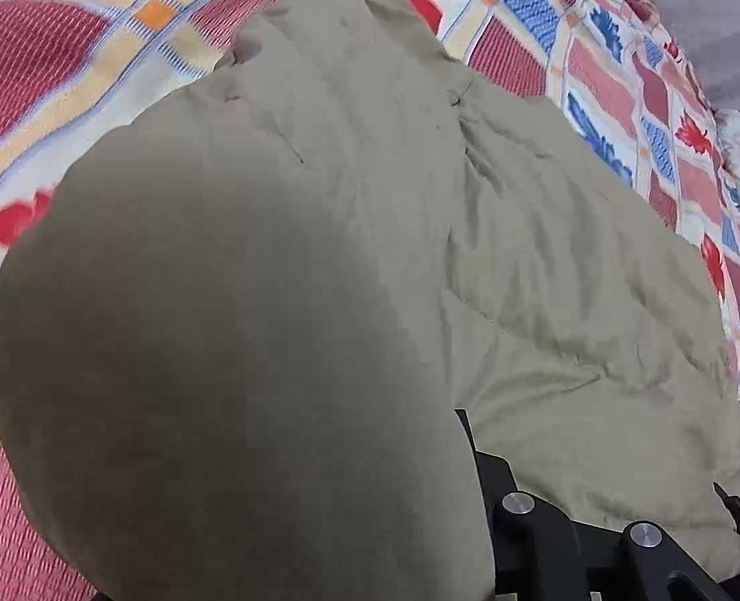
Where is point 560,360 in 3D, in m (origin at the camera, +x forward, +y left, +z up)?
(0.165, -0.082, -0.026)

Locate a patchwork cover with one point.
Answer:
(23, 37)

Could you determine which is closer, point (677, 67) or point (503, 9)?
point (503, 9)

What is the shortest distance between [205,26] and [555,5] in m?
0.464

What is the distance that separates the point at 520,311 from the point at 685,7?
3.805 ft

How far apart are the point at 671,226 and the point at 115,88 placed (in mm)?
619

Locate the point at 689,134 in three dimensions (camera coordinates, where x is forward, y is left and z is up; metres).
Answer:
(0.563, -0.584, 0.322)

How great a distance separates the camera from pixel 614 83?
456 mm

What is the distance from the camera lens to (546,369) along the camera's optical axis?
162 millimetres

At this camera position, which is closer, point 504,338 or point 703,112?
point 504,338

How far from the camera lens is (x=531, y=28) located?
0.387 m

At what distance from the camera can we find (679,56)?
0.659m

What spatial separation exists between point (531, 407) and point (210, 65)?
0.747ft

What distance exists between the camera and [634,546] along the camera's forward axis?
56mm

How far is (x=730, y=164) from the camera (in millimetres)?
752

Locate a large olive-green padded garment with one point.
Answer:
(381, 273)

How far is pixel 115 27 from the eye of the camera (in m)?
0.148

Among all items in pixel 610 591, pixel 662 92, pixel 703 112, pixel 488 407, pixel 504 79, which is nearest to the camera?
pixel 610 591

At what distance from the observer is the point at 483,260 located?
0.164 metres
